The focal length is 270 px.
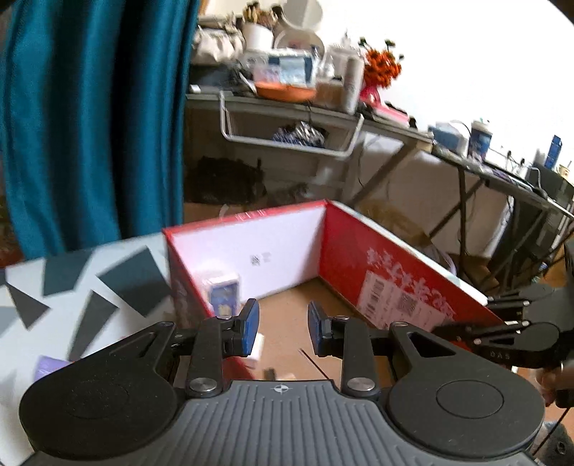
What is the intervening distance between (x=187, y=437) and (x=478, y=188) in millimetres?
1644

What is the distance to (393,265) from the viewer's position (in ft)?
0.990

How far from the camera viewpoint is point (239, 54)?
0.638 metres

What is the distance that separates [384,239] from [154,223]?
1.440 ft

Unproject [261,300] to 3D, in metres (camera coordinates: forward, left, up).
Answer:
(0.359, 0.030, -0.080)

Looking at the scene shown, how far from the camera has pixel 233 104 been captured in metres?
0.598

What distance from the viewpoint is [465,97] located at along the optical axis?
1.005 metres

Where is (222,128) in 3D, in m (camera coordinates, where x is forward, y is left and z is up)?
(0.603, 0.148, 0.276)

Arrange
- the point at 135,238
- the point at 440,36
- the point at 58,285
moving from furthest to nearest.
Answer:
the point at 440,36, the point at 135,238, the point at 58,285

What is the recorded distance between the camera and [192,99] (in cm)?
55.7

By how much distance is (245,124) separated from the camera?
0.699m

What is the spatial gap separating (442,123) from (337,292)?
80.3 cm

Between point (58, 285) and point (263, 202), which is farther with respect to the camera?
point (263, 202)

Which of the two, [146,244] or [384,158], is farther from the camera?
[384,158]

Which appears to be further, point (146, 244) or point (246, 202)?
point (246, 202)

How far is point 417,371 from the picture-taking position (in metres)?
0.060

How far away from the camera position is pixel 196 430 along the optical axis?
1.70 inches

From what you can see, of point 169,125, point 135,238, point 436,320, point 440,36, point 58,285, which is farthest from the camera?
point 440,36

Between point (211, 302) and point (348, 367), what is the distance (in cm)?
22.4

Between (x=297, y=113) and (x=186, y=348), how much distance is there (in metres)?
0.640

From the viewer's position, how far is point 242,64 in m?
0.741

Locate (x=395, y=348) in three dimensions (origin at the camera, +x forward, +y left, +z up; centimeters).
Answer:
(8.0, -3.8, -3.6)

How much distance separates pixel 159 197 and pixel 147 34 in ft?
1.069
